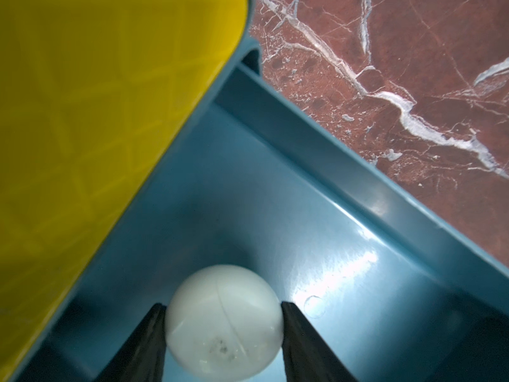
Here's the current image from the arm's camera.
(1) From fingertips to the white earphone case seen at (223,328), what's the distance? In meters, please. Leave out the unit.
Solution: 0.012
